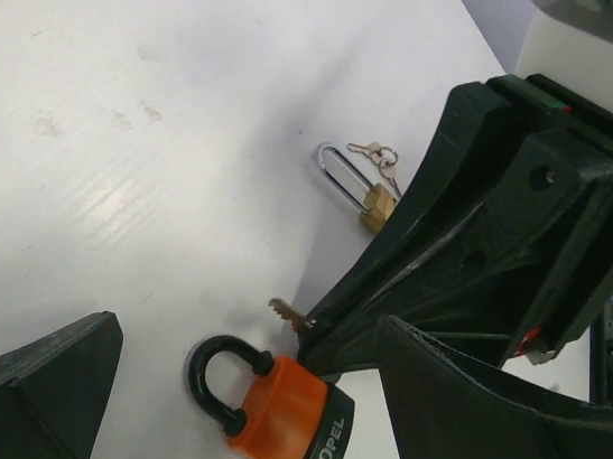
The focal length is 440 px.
Prompt: Would the gripper still be short of the long silver shackle @ [341, 177] after advancing 60 mm in the direction it points? Reply YES or NO.
Response: YES

Prompt: How far is the long silver shackle @ [341, 177] displaced sideways from the gripper fingers?
Response: 52 mm to the right

Prompt: Measure how far the orange padlock @ [282, 412] is from the gripper's fingertips.
Response: ~45 mm

